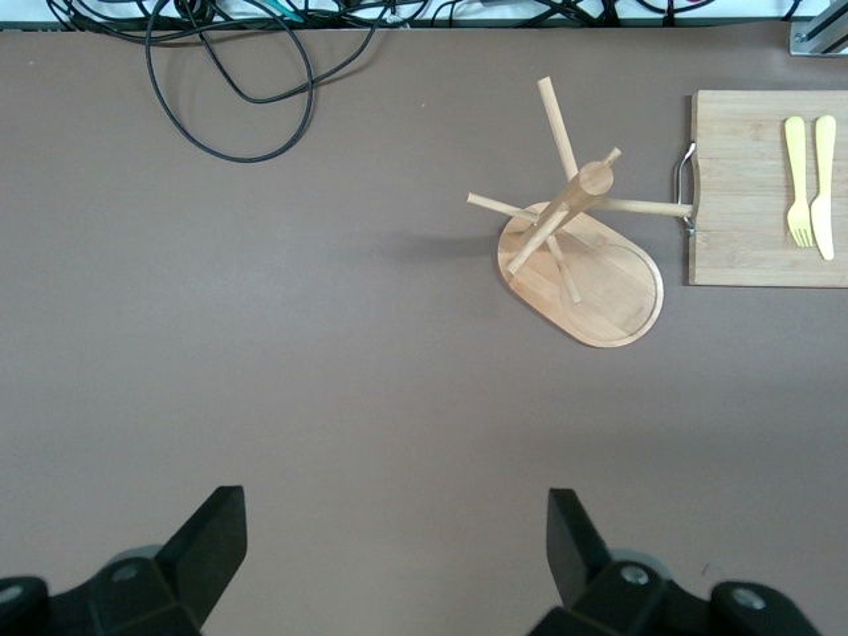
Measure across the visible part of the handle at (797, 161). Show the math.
Physical span: about 10.0 cm
Edge pixels: (793, 117), (801, 199)
Span in pixels = sqrt((801 - 793)^2 + (199 - 117)^2) = 82 px
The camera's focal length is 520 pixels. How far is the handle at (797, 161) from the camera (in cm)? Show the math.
Distance = focal length * physical span / span in pixels = 520 * 10.0 / 82 = 63.4 cm
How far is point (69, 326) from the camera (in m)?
0.666
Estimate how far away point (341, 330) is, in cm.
65.7
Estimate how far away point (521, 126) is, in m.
0.651
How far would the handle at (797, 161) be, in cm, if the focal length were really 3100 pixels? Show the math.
Distance = focal length * physical span / span in pixels = 3100 * 10.0 / 82 = 378.0 cm
